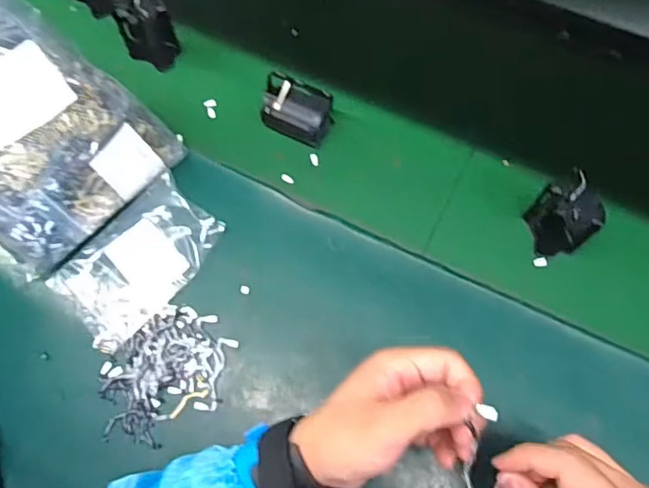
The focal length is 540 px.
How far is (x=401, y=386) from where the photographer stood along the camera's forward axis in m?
0.343

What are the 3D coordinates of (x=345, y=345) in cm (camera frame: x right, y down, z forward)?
(1.8, 8.8, 47.0)

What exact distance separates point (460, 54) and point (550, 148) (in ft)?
0.559

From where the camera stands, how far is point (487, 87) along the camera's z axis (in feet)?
2.342

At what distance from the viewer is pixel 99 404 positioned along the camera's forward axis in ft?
1.499

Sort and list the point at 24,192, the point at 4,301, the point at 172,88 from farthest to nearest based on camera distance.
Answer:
the point at 172,88 > the point at 4,301 > the point at 24,192

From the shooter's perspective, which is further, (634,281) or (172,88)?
(172,88)

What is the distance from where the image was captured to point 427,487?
1.398 feet

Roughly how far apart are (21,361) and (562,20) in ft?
2.159

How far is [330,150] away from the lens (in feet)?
1.783

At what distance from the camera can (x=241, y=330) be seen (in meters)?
0.477

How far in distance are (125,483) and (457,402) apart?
0.241 m

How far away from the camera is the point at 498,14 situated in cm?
66.6

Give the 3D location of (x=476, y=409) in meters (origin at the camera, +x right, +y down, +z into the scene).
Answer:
(0.091, 0.100, 0.328)

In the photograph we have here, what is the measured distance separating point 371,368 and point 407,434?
0.046 metres

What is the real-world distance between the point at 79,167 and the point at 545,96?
535 mm

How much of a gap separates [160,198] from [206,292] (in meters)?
0.110

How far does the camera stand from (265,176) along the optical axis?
0.533 m

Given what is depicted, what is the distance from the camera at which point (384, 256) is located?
1.584ft

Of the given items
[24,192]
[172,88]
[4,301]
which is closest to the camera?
[24,192]

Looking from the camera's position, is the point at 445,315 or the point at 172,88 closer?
the point at 445,315

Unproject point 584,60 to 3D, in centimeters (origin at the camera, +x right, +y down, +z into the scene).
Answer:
(29.6, -20.9, 61.8)

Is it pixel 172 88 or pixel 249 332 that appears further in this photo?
pixel 172 88
